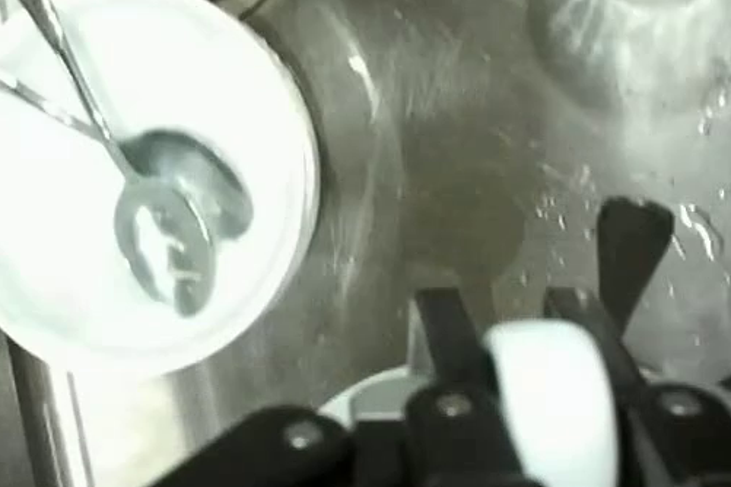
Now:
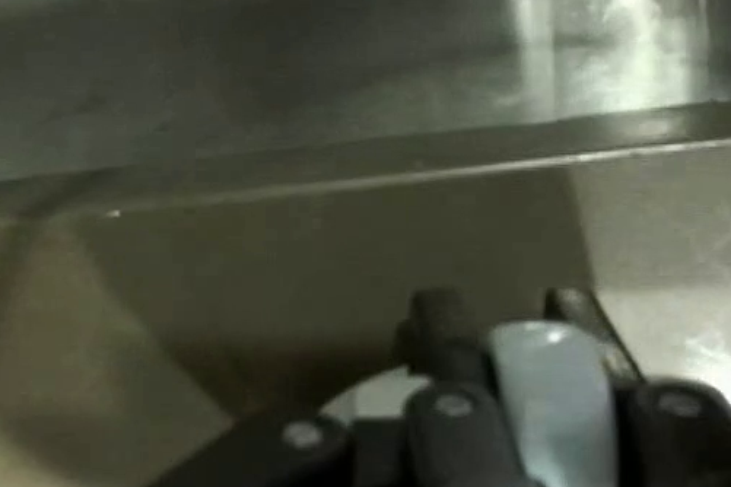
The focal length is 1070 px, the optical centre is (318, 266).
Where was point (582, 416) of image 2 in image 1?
moved
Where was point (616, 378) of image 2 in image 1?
on the gripper
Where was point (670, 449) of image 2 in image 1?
on the gripper
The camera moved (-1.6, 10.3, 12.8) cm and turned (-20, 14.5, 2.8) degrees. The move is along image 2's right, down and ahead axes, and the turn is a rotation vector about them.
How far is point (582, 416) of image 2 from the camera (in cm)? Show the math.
Same point in image 1: it moved, so can't triangulate
Depth by eye ≈ 13.5 cm
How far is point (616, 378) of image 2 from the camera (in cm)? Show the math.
Same point in image 1: it moves with the camera, so can't triangulate
Depth by eye ≈ 13.9 cm
